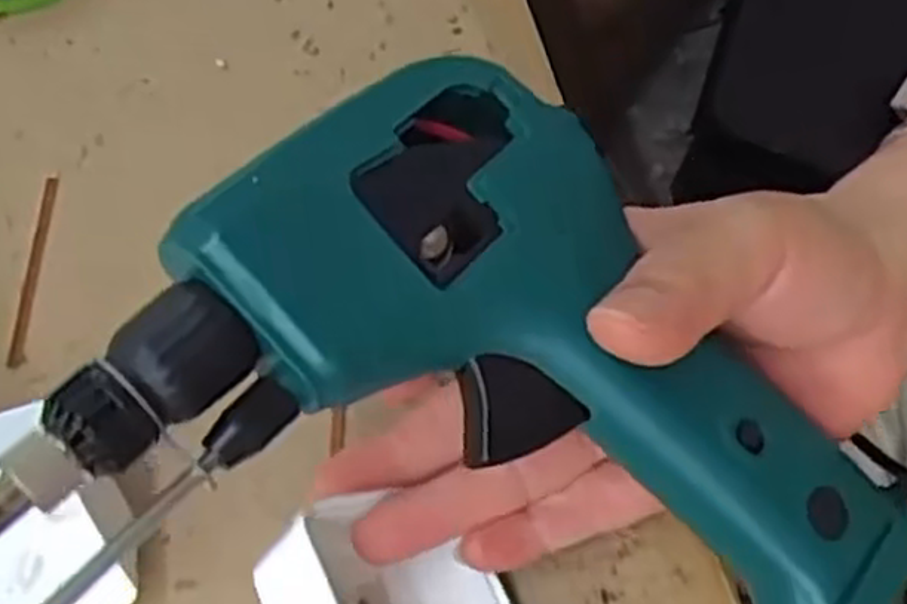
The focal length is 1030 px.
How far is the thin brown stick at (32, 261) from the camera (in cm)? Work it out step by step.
Edges: (50, 175), (12, 371)
Actual size ≈ 6.2 cm
Size in pixels = sqrt((50 - 12)^2 + (371 - 175)^2) = 200 px
Distance from the camera = focal length * actual size / size in pixels = 1030 * 6.2 / 200 = 31.9 cm
